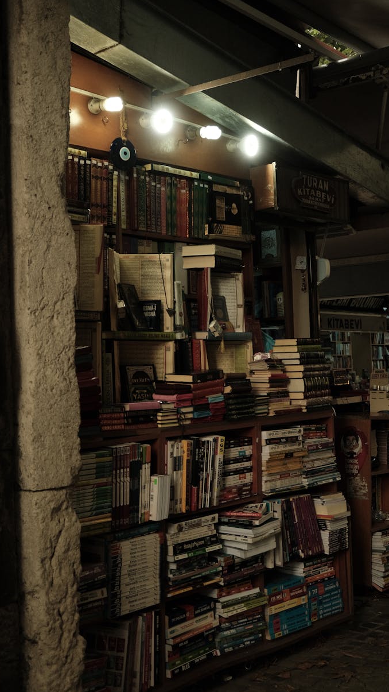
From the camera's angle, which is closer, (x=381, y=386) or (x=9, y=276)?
(x=9, y=276)

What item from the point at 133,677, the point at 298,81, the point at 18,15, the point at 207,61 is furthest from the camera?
the point at 298,81

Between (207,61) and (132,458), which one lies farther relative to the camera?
(207,61)

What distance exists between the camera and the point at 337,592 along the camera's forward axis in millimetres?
4696

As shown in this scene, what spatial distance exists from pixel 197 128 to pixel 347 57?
65.3 inches

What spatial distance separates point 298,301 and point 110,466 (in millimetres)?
3125

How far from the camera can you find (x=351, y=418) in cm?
533

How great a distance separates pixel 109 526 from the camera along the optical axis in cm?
333

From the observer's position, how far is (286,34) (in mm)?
4484

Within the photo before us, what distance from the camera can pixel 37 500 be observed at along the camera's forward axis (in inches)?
97.2

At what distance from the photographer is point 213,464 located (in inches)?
154

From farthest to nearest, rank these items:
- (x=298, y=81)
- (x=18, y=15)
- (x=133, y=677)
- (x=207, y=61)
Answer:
(x=298, y=81) > (x=207, y=61) > (x=133, y=677) > (x=18, y=15)

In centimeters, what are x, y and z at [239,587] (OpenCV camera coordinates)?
(26, 138, 405)

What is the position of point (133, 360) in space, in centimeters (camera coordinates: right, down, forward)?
(-37, 9, 427)

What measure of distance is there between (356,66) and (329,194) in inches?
40.7

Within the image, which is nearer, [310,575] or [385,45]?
[310,575]

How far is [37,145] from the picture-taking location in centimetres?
248

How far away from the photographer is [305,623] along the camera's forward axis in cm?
442

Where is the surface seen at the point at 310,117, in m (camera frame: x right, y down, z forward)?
(0.88, -1.74, 5.32)

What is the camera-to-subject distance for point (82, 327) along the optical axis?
3765 millimetres

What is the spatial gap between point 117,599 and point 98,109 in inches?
109

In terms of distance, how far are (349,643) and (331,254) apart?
873 cm

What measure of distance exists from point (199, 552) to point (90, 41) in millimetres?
2768
